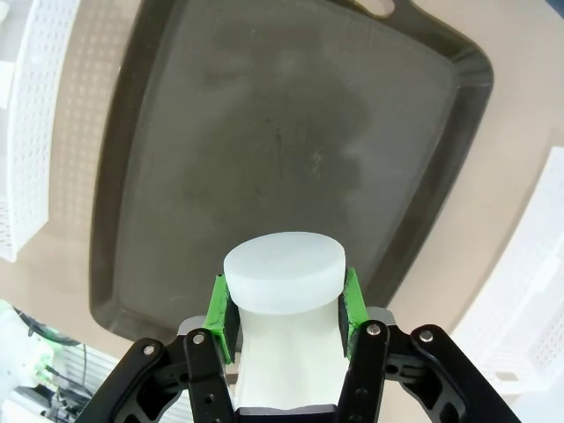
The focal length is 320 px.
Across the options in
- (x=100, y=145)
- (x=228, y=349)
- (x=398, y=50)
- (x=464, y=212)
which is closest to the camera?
(x=228, y=349)

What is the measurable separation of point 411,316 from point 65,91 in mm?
425

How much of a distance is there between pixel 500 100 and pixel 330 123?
171 millimetres

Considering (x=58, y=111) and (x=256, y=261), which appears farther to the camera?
(x=58, y=111)

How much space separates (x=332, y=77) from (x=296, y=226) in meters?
0.131

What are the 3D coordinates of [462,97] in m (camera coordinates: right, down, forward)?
(0.154, -0.105, 0.230)

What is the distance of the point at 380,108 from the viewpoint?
9.55 inches

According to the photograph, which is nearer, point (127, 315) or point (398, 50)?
point (398, 50)

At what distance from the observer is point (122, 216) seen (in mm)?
276

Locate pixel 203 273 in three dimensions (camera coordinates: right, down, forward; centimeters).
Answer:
(-7.6, 5.2, 30.0)

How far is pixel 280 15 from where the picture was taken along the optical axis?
0.214 meters

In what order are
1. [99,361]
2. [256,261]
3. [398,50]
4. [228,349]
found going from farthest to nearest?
[99,361]
[398,50]
[256,261]
[228,349]

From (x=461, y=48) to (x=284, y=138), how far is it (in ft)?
0.555

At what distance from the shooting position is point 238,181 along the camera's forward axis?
0.266 m

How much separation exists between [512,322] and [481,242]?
0.163 metres

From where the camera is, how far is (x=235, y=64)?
22.9 centimetres

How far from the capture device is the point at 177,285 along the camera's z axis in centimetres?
30.6

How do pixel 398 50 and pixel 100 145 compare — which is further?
pixel 100 145

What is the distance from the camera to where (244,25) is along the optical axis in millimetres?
216

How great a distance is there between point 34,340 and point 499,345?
85.5 centimetres

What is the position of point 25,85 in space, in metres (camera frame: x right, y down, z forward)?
(-0.201, -0.106, 0.176)

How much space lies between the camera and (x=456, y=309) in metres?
0.329

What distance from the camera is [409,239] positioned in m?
0.274
